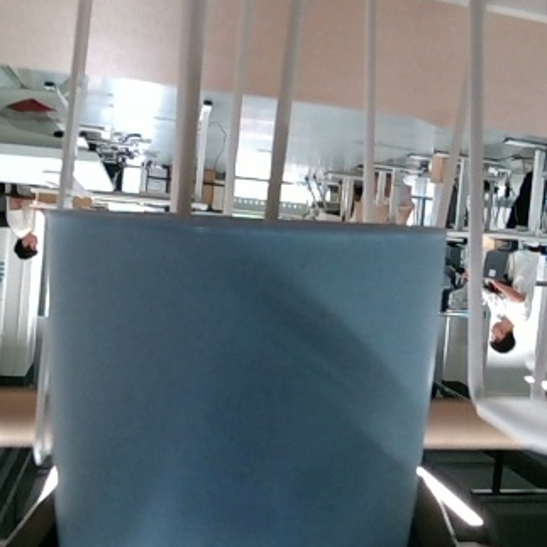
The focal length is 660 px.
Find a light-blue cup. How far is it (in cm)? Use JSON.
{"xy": [241, 364], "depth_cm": 11.3}
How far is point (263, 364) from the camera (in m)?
0.11
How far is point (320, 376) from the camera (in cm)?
11.6
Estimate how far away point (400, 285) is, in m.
0.12
